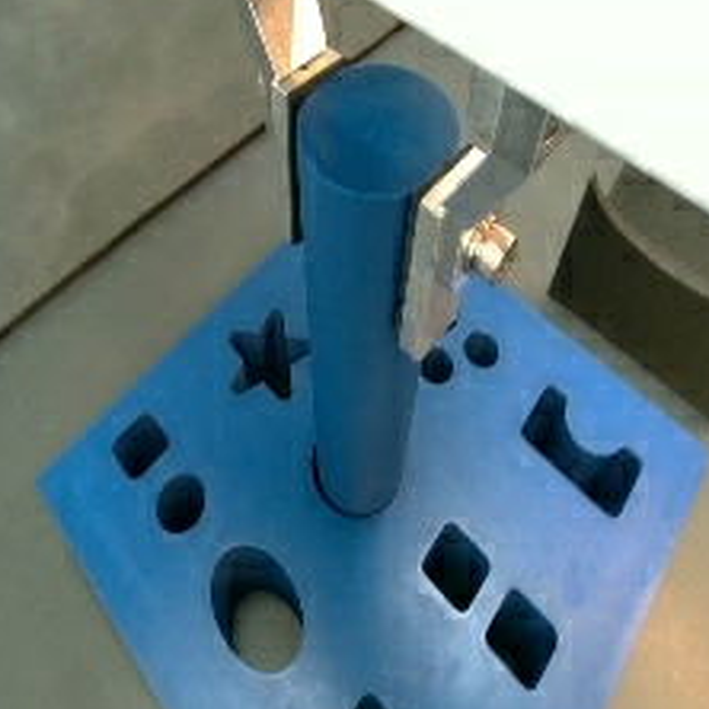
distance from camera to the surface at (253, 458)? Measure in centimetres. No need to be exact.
24
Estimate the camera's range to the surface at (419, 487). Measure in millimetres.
231
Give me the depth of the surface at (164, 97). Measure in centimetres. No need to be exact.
38
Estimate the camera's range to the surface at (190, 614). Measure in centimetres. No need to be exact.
20
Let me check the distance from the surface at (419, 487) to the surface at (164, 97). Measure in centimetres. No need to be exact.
30
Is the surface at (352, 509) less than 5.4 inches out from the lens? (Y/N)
N.
